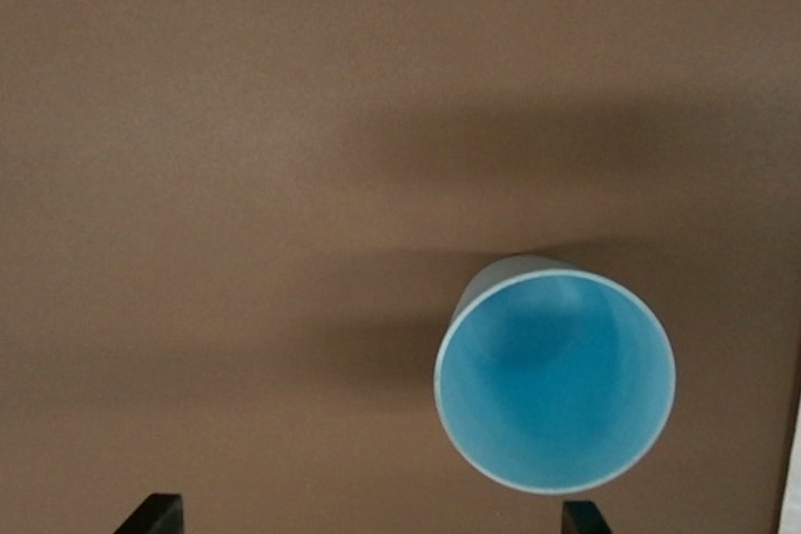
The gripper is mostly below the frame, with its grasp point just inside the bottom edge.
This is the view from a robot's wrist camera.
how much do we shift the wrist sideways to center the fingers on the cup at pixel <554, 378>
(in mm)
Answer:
Around 71 mm right.
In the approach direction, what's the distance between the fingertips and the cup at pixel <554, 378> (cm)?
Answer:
Close to 11.6 cm.
